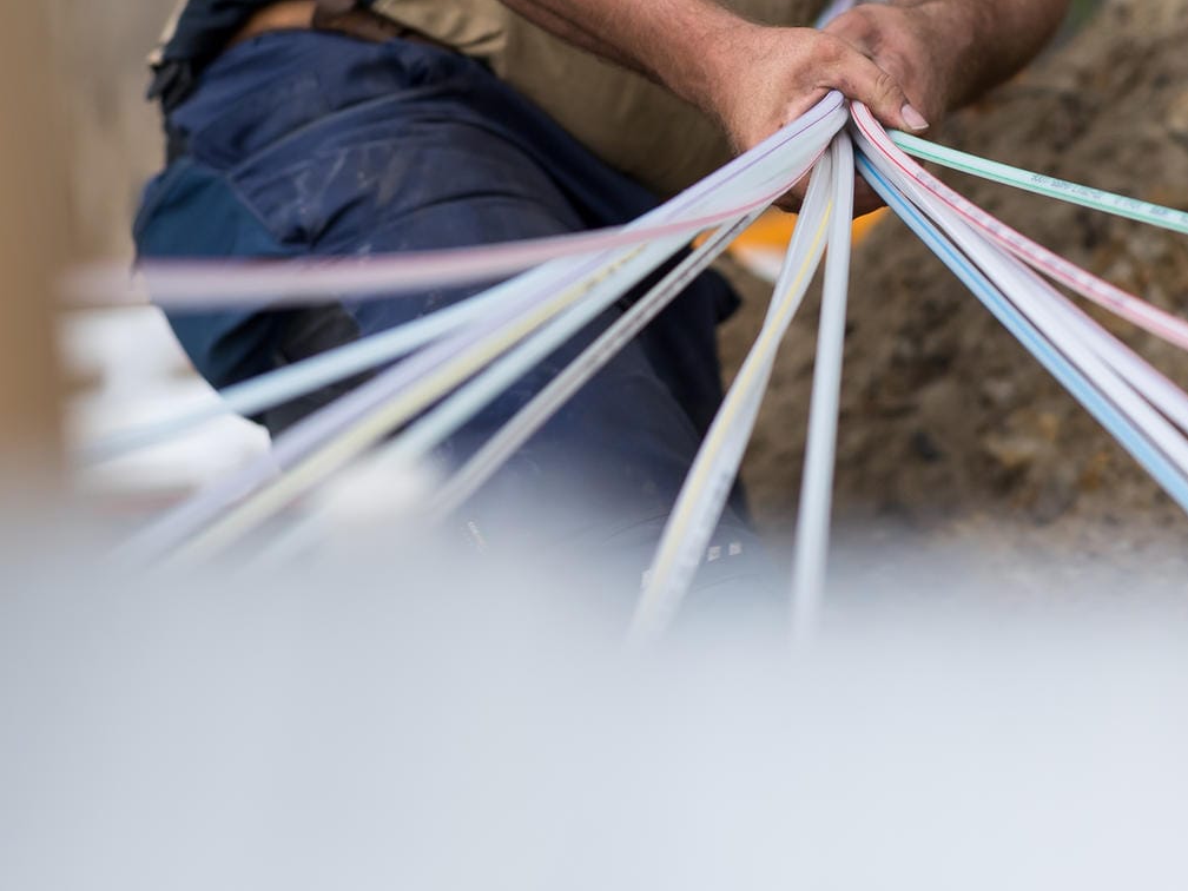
Operator: If you measured from the camera, would the point at (985,691) or the white conduit tube seen at (393,342) be closer? Tell me briefly.
Robot: I'd say the point at (985,691).
Operator: What's the range from the camera to the point at (483,684)? Tell me briefly.
Robot: Looks like 138 centimetres.
Operator: How far into the scene is the point at (301,615), counting from the camera? Tell me briefly.
Robot: 139 centimetres.
Operator: i need the depth for the point at (448,645)
Tell me briefly.
Robot: It's about 139 centimetres away.
Operator: distance from the white conduit tube seen at (393,342) to the point at (448,645)? Tell me briefly.
Robot: I'd say 29 centimetres.
